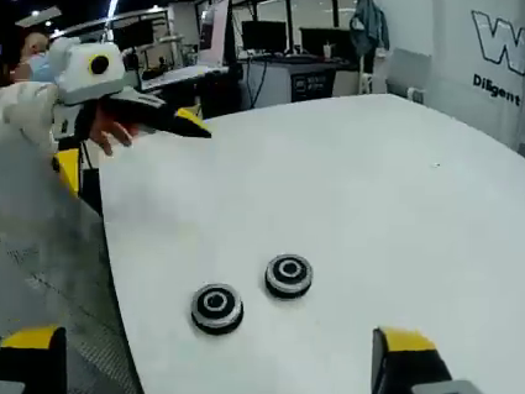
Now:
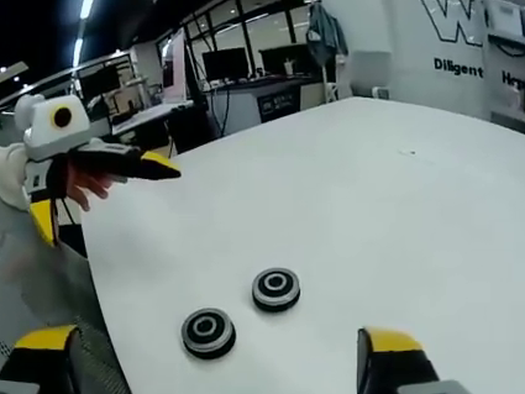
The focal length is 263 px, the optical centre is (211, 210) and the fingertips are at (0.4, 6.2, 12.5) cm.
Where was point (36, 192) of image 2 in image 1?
[64, 138]
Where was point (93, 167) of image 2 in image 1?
[122, 115]
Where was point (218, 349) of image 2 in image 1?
[225, 326]
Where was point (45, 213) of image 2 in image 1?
[72, 162]
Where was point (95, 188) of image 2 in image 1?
[120, 135]
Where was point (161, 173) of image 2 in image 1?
[191, 132]
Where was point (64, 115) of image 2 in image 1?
[101, 62]
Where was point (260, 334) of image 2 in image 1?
[268, 318]
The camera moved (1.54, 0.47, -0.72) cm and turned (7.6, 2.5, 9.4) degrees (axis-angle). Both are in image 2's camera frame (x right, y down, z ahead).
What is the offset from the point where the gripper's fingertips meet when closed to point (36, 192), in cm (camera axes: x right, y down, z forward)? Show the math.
Match in image 1: (64, 138)
Lens distortion: too large to triangulate
Depth ≈ 21.3 cm
Right of the camera ≈ -16.9 cm
Down from the camera ≈ -1.8 cm
From the fingertips = (right, down, depth) − fingertips = (-16.9, -1.8, 21.3) − (0.4, 6.2, 12.5) = (-17.3, -8.0, 8.8) cm
Between the fingers? no
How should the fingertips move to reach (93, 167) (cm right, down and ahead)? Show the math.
Match in image 1: (122, 115)
Lens distortion: too large to triangulate
Depth ≈ 28.1 cm
Right of the camera ≈ -13.7 cm
Down from the camera ≈ -5.0 cm
From the fingertips = (right, down, depth) − fingertips = (-13.7, -5.0, 28.1) − (0.4, 6.2, 12.5) = (-14.1, -11.2, 15.6) cm
Between the fingers? no
